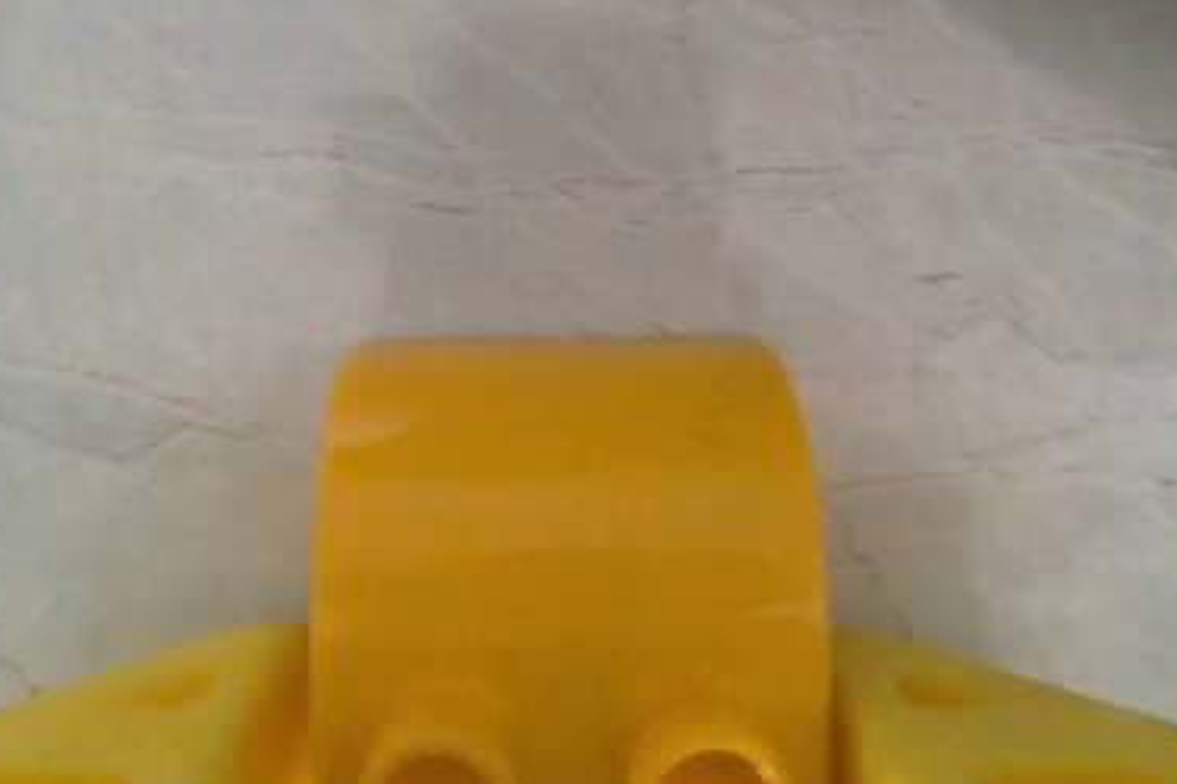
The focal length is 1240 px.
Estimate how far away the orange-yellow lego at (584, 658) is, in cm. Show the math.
Real size: about 3.1 cm
Edge pixels: (309, 658), (832, 658)
Apparent size = 832 - 309 = 523 px
Distance from the camera = focal length * real size / apparent size = 1240 * 3.1 / 523 = 7.3 cm
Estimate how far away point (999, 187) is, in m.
0.09
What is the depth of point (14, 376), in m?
0.09
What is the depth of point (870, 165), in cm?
9.1
